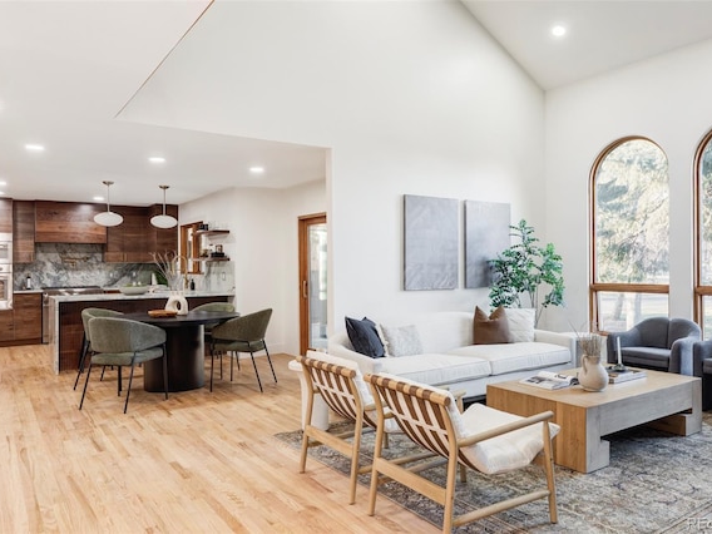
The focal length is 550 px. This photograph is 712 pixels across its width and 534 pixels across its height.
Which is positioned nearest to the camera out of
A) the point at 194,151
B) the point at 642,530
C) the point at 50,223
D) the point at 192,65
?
the point at 642,530

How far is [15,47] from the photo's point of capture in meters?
2.96

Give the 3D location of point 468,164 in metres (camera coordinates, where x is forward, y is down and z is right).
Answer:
(6.52, -1.22, 1.34)

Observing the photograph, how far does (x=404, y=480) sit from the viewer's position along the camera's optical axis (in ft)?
8.92

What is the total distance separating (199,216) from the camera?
30.0 ft

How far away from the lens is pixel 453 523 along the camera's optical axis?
7.96ft

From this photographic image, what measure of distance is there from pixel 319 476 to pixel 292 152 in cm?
334

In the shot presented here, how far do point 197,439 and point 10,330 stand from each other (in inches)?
256

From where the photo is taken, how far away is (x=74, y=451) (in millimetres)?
3905

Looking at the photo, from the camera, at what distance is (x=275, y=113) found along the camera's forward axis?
513 centimetres

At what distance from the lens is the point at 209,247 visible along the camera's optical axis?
871 cm

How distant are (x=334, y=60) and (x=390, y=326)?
267 centimetres

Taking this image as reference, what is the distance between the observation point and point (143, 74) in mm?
3440

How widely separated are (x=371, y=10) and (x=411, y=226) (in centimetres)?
226

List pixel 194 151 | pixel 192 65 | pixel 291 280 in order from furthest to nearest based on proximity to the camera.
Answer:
pixel 291 280, pixel 194 151, pixel 192 65

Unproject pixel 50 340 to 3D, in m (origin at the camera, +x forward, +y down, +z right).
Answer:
(7.30, 0.96, -4.00)

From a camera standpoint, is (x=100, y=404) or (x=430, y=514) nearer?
(x=430, y=514)

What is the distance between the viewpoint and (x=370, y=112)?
224 inches

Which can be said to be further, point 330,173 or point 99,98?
point 330,173

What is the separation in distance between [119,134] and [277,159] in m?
1.63

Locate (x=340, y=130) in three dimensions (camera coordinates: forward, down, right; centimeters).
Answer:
(549, -136, -16)

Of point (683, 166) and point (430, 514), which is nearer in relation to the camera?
point (430, 514)

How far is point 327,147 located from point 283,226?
294cm
